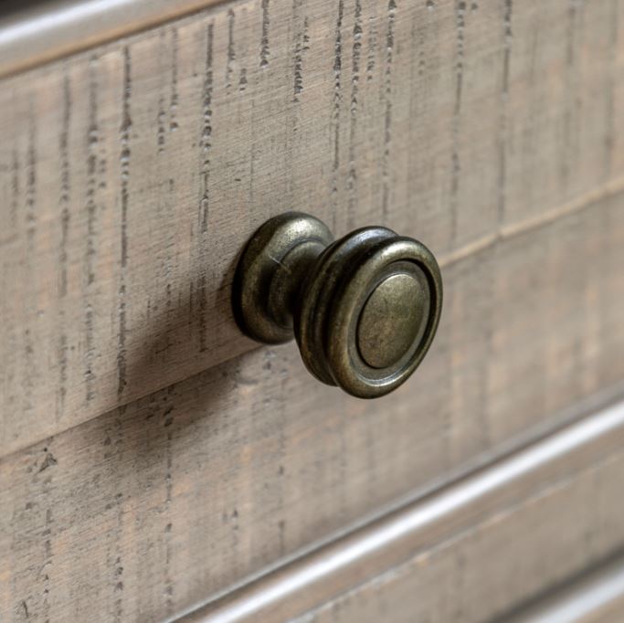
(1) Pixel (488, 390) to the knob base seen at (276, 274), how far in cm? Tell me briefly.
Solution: About 8.7 centimeters.
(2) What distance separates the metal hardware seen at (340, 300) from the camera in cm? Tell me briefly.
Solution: Roughly 31.6 centimeters.
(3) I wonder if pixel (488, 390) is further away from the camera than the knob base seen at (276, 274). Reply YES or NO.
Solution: YES
